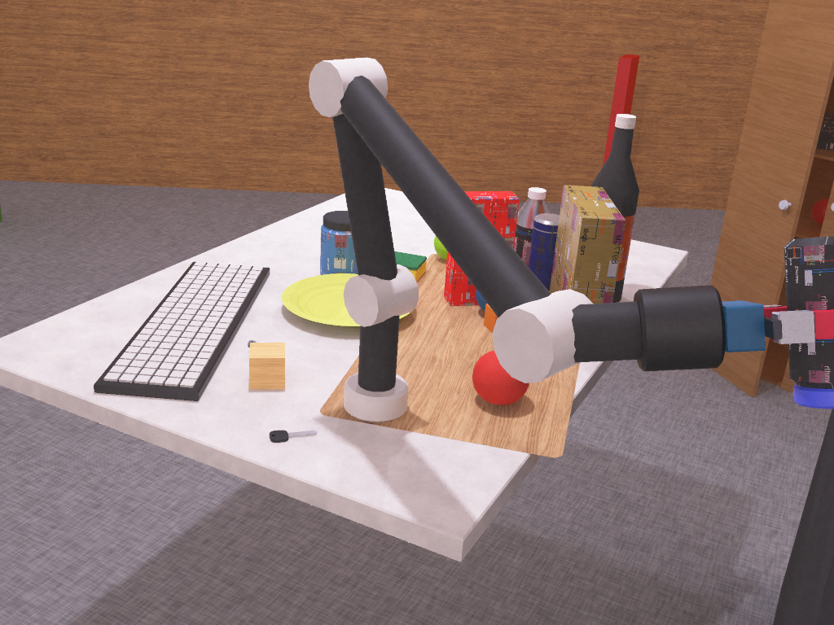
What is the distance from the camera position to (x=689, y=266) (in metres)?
3.735

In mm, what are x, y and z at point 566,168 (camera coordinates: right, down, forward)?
(722, -699, 4388)

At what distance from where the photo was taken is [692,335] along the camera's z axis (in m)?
0.679

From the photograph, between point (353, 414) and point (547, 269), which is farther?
point (547, 269)

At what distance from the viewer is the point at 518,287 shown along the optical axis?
2.407 ft

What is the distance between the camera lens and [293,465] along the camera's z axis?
1.004 metres

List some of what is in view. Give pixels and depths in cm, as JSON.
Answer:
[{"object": "block", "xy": [267, 365], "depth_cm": 114.3}, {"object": "key", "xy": [285, 435], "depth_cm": 105.1}]

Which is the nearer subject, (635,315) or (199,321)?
(635,315)

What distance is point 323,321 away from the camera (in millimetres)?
1332

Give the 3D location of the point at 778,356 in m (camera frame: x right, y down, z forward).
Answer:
(1.181, 0.142, 2.969)

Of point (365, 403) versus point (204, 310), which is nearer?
point (365, 403)

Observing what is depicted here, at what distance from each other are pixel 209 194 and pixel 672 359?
3.757 m

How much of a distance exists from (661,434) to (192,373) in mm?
1650

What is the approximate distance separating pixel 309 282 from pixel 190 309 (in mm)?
206

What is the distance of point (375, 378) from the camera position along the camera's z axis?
1.088 m

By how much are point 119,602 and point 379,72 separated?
123.3 centimetres

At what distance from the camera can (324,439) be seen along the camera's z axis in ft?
3.462

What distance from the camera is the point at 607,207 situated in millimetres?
1301
